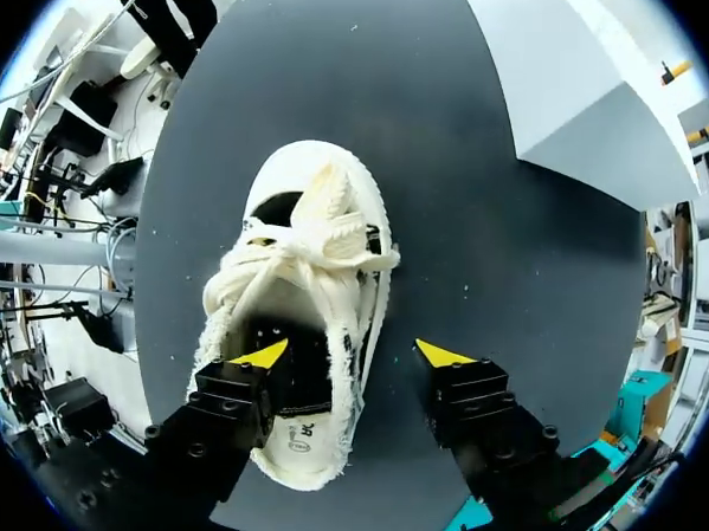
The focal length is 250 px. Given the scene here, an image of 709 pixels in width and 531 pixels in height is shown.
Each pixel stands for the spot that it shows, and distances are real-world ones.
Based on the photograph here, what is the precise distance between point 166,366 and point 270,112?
0.27 metres

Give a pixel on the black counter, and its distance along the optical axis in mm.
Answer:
(507, 283), 183 mm

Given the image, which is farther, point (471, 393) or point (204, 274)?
point (204, 274)

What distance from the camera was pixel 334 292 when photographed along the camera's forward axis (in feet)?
0.33

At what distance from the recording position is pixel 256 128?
7.24 inches

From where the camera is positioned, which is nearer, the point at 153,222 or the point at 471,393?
the point at 471,393

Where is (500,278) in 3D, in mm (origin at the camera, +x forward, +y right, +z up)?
(183, 121, -12)

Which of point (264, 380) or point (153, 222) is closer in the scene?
point (264, 380)

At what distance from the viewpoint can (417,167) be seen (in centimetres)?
18.2

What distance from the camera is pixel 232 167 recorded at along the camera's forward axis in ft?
0.60

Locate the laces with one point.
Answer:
(318, 258)

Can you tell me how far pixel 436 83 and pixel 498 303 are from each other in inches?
8.22

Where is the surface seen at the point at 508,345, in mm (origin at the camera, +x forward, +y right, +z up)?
(183, 136, -73)

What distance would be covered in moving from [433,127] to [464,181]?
5.4cm

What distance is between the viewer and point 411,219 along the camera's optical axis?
0.600 ft

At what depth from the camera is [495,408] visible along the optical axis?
0.203ft

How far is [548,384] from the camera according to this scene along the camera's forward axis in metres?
0.18

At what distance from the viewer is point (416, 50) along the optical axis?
181 mm

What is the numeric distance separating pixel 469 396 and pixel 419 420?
14.9 cm
